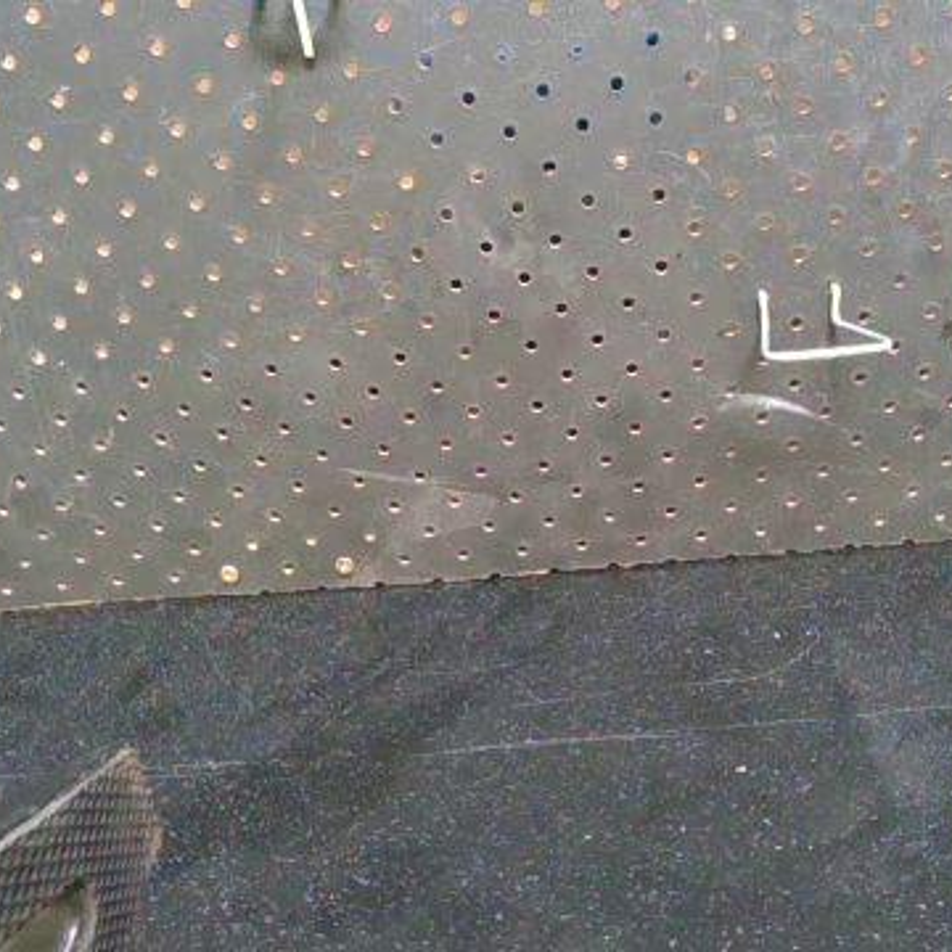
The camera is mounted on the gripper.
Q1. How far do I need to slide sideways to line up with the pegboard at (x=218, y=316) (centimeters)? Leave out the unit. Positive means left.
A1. 14.1

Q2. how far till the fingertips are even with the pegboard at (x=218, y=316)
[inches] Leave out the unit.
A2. 9.6

